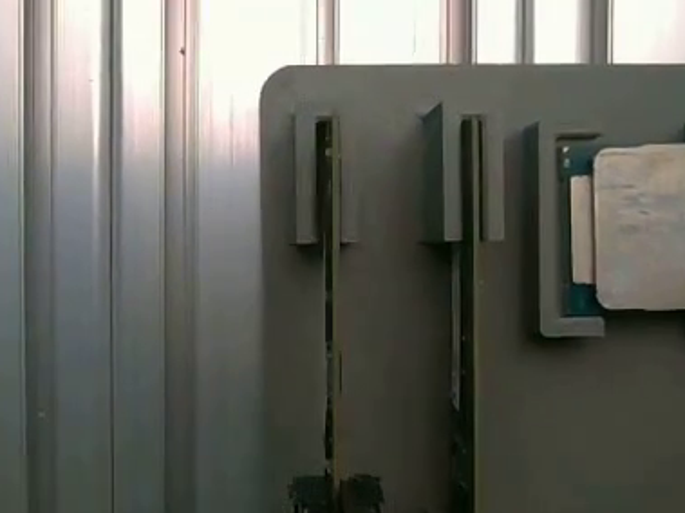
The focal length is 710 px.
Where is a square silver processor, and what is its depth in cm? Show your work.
Location: (671, 203)
Endpoints: (672, 145), (672, 309)
Size in pixels = 309 - 145 = 164 px
True size ≈ 4.3 cm
Depth = focal length × true size / size in pixels = 710 × 4.3 / 164 = 18.6 cm
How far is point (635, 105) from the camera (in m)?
0.199
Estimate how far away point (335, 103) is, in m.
0.199
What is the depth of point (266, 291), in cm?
20.1
